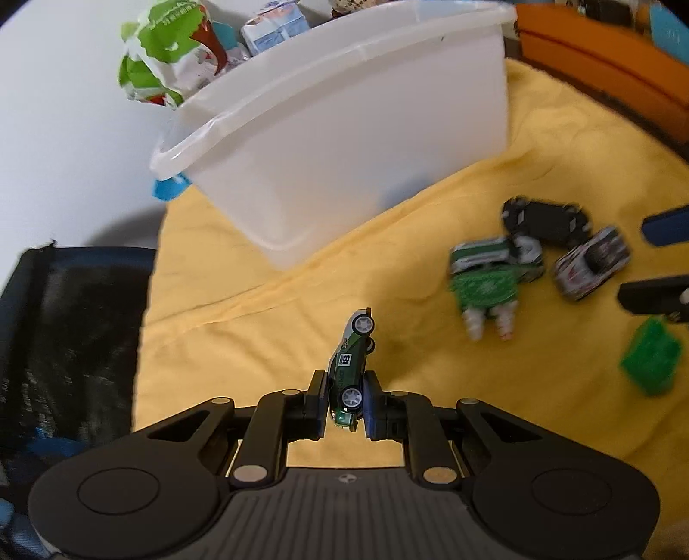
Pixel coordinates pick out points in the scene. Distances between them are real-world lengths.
How far is the point at column 105, row 312 to the point at column 342, row 115?
About 0.706 meters.
How far is the point at column 396, row 448 to the point at column 221, row 243?
About 0.259 meters.
How far is the point at column 316, row 190 to the point at column 237, row 222?
About 0.057 meters.
